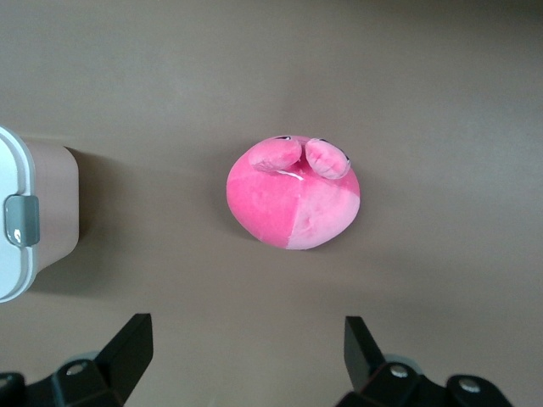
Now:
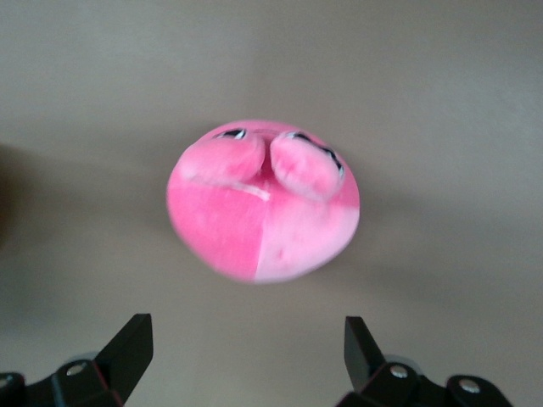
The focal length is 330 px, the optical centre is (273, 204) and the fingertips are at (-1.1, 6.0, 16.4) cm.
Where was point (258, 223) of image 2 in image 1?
[295, 197]
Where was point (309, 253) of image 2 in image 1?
[326, 223]
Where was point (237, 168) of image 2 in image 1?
[287, 156]
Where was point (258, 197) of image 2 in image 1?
[296, 178]
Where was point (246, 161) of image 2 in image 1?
[293, 152]
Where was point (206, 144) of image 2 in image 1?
[267, 142]
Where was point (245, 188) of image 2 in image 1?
[287, 173]
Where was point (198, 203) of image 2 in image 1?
[253, 186]
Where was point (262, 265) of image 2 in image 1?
[295, 229]
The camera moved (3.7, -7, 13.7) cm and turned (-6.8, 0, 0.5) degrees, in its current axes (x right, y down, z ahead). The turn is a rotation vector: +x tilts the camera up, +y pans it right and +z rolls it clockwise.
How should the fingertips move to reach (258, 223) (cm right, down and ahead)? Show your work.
Same point in image 1: (295, 197)
Lens distortion: small
Corrected for the turn = (295, 197) rotated by (6.8, 0, -0.5) degrees = (295, 157)
Disparity in y = 157 − 223 = -66 px
Pixels from centre = 157 − 204 = -47 px
Depth = (focal length × move down − pixels from centre × move ahead) ÷ disparity = (330 × (-7) − (-47) × 13.7) ÷ (-66) = (-2310 − (-643.9)) ÷ (-66) = -1666.1 ÷ (-66) = 25.2 cm
Right of the camera = (x − centre x) × depth ÷ focal length = (258 − 273) × 25.2 ÷ 330 = -1.1 cm
Down from the camera = (y − centre y) × depth ÷ focal length = (223 − 204) × 25.2 ÷ 330 = 1.5 cm
Offset = (right, down, depth) − fingertips = (-1.1, 1.5, 25.2) − (-1.1, 6.0, 16.4) = (0.0, -4.5, 8.8) cm
Would the fingertips close on that exact spot? no
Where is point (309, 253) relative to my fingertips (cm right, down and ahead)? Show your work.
Same point in image 1: (326, 223)
Lens distortion: small
Corrected for the turn = (326, 223) rotated by (6.8, 0, -0.5) degrees = (326, 183)
Disparity in y = 183 − 253 = -70 px
Pixels from centre = 183 − 204 = -21 px
Depth = (focal length × move down − pixels from centre × move ahead) ÷ disparity = (330 × (-7) − (-21) × 13.7) ÷ (-70) = (-2310 − (-287.7)) ÷ (-70) = -2022.3 ÷ (-70) = 28.9 cm
Right of the camera = (x − centre x) × depth ÷ focal length = (309 − 273) × 28.9 ÷ 330 = 3.2 cm
Down from the camera = (y − centre y) × depth ÷ focal length = (253 − 204) × 28.9 ÷ 330 = 4.3 cm
Offset = (right, down, depth) − fingertips = (3.2, 4.3, 28.9) − (-1.1, 6.0, 16.4) = (4.3, -1.7, 12.5) cm
Would the fingertips close on that exact spot? no
